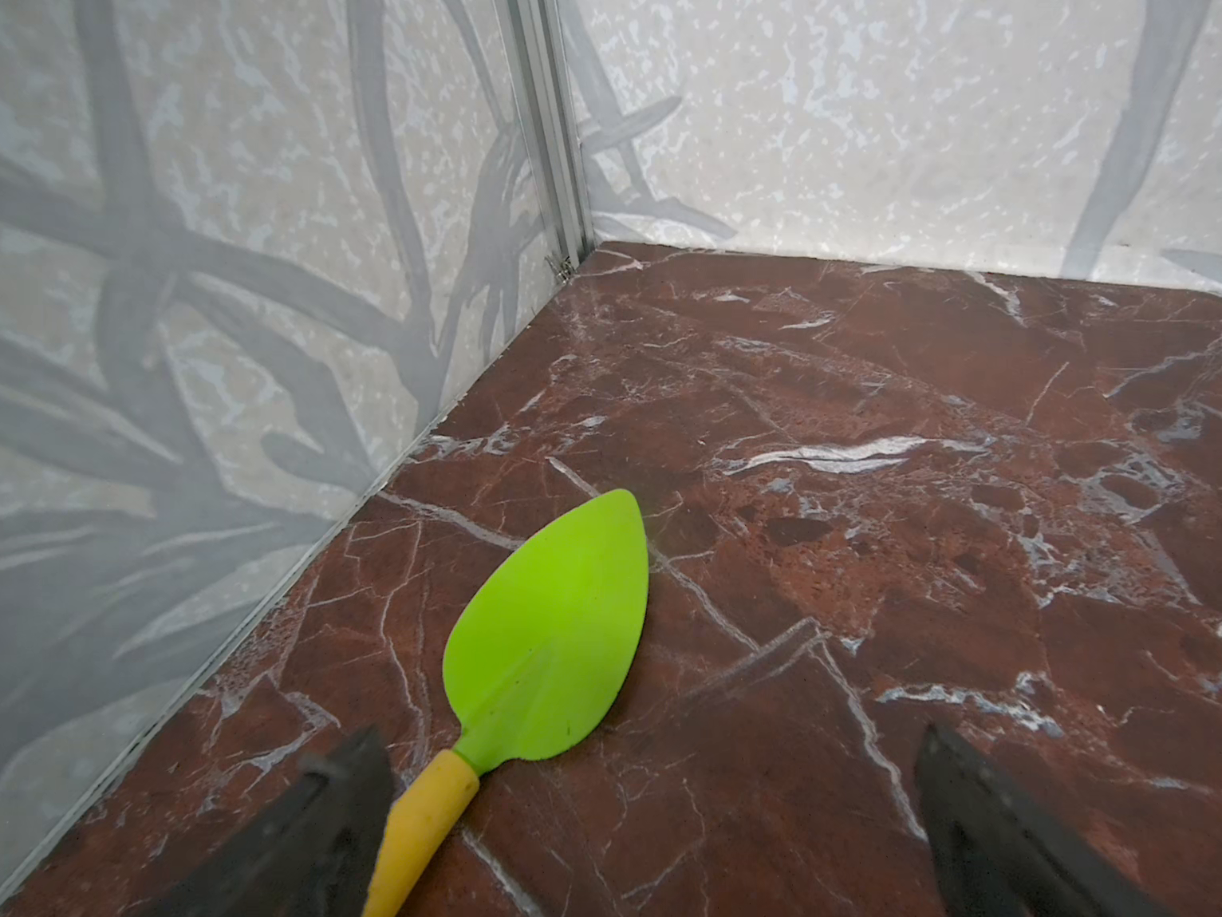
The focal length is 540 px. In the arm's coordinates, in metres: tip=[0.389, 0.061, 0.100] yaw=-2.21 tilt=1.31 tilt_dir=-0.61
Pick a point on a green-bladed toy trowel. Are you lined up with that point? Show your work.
Green-bladed toy trowel: at (545, 633)
Where the gripper would land if lowered vertically: (680, 889)
Offset right in the picture: about -0.048 m
Offset up in the picture: about 0.073 m
Picture right, in the arm's axes = (cos(yaw), sin(yaw)) = (cos(-2.21), sin(-2.21)) = (-0.597, -0.803)
Picture up, in the arm's axes = (-sin(yaw), cos(yaw)) = (0.803, -0.597)
Move = offset right * picture right + offset up * picture up = -0.048 * (-0.597, -0.803) + 0.073 * (0.803, -0.597) = (0.087, -0.005) m
New position = tip + move = (0.389, 0.061) + (0.087, -0.005) = (0.476, 0.056) m
Length of the move = sqrt(0.087^2 + (-0.005)^2) = 0.087 m
Lined up (within 0.02 m)? 0.087 >= 0.02, so no
